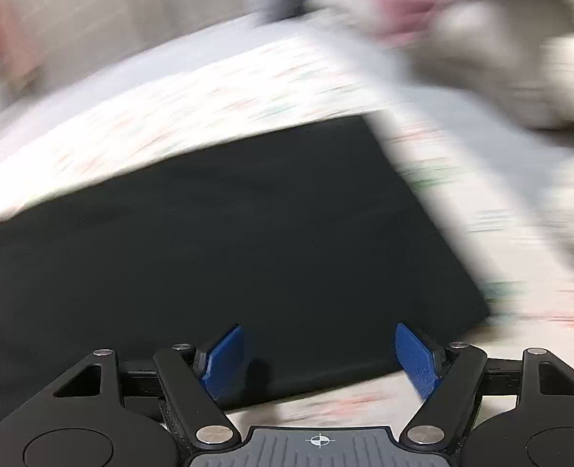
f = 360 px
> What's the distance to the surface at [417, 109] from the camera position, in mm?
Around 296 mm.
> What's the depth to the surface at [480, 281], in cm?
Close to 16.3 cm.
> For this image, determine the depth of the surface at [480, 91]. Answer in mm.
Estimated at 312 mm.
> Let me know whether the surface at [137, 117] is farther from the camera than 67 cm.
No
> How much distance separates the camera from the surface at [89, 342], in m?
Around 0.194 m.
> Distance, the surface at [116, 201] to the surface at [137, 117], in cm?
I get 25.6 cm.
